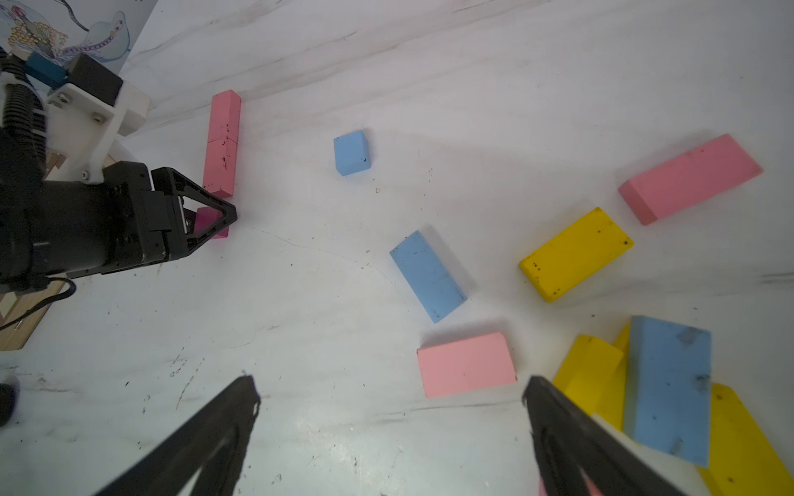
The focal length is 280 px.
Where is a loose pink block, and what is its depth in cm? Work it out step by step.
Pixel: (466, 364)
Endpoints: (422, 375), (511, 356)
Size in the image = √((511 - 422)² + (375 - 356)²) = 91 px
Physical size ≈ 6.0 cm
Depth = focal length · physical size / size in the image = 280 · 6.0 / 91 = 18.5 cm
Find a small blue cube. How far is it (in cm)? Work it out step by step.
Pixel: (350, 153)
Endpoints: (345, 134), (357, 172)
Size in the image = √((357 - 345)² + (172 - 134)²) = 40 px
Physical size ≈ 3.5 cm
Depth = focal length · physical size / size in the image = 280 · 3.5 / 40 = 24.5 cm
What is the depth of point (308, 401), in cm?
22.5
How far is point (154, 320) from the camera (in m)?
0.292
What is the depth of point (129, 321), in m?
0.302
